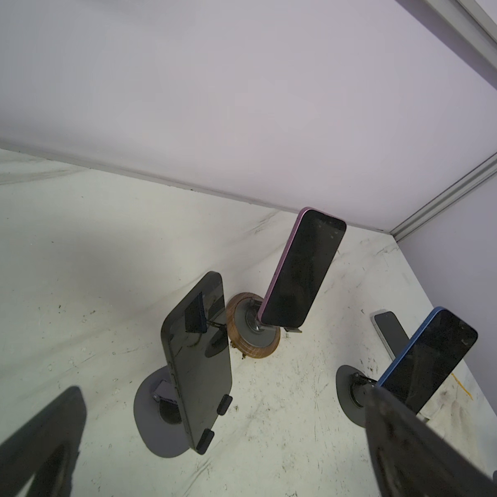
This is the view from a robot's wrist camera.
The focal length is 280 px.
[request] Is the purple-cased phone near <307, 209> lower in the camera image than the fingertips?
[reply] no
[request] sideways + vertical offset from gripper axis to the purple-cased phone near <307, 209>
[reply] right by 9 cm and down by 2 cm
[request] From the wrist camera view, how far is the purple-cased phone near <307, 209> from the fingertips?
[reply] 25 cm
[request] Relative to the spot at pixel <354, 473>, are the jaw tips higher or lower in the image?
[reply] higher
